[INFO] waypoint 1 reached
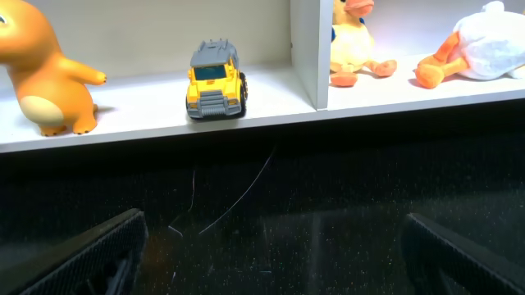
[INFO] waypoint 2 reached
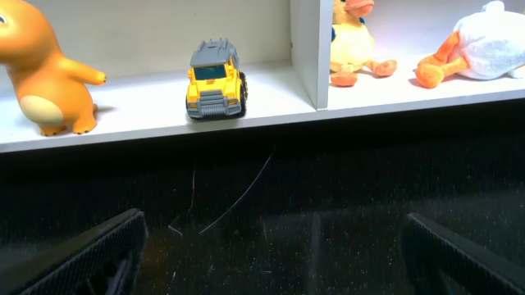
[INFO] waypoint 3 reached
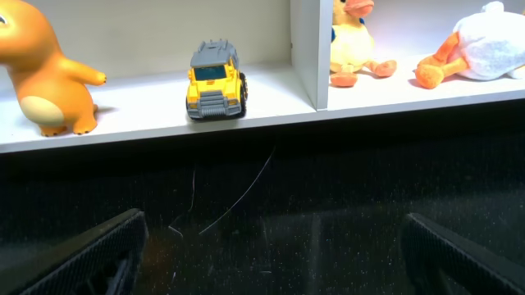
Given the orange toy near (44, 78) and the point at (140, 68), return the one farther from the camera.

The more distant is the point at (140, 68).

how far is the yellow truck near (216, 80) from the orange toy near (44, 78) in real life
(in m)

The distance is about 0.176 meters.

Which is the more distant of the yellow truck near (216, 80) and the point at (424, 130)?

Probably the point at (424, 130).

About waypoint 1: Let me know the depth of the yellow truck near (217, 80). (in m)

That's 0.254 meters.

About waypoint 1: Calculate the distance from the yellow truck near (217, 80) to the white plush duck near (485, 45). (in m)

~0.291 meters

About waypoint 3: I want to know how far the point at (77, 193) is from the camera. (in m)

Close to 0.365 meters.

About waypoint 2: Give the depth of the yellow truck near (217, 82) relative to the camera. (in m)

Roughly 0.252 meters.

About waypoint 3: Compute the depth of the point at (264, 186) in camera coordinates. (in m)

I'd estimate 0.344 meters.

